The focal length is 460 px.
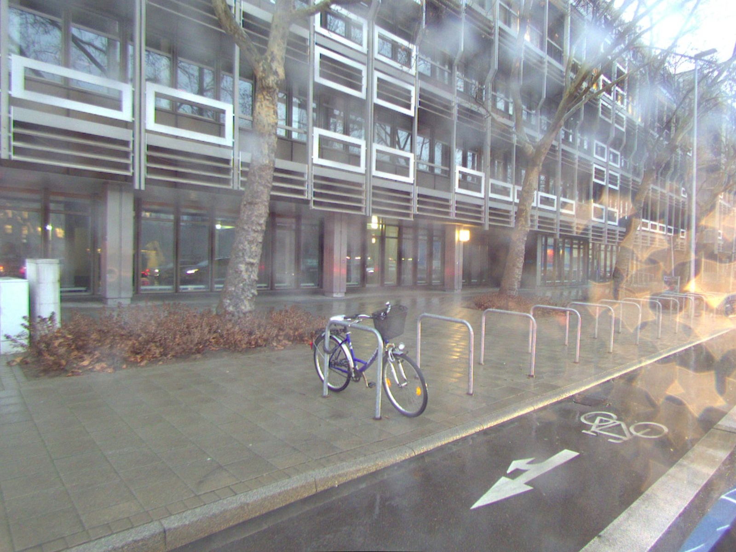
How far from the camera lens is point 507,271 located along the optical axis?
15461 mm

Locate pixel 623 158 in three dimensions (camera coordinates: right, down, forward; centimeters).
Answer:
(2034, -899, 3610)

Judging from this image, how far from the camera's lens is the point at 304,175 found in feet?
46.4

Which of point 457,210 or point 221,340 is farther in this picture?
point 457,210

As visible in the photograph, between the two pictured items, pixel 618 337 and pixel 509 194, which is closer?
pixel 618 337

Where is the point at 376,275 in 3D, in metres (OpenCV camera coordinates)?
(0.44, -0.03, 24.70)

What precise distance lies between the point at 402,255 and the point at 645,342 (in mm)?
14389

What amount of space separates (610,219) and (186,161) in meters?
28.4

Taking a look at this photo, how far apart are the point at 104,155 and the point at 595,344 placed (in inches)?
444

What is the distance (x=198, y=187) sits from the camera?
12936 mm

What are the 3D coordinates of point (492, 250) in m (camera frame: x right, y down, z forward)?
(7.91, -1.59, 28.96)

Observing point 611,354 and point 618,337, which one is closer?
point 611,354

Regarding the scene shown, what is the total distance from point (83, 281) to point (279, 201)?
640 centimetres

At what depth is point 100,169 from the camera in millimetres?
10321

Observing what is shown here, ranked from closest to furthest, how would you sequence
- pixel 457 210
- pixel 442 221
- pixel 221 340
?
pixel 221 340 < pixel 457 210 < pixel 442 221

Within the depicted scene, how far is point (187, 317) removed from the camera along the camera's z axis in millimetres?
7657

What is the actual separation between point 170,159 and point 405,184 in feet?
27.2

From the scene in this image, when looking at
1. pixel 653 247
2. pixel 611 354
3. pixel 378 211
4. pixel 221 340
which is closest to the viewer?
pixel 221 340

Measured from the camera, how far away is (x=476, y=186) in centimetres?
2216

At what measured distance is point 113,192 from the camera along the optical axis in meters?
11.8

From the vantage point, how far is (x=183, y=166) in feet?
41.4

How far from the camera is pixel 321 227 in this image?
65.3 ft

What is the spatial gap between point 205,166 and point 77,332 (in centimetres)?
725
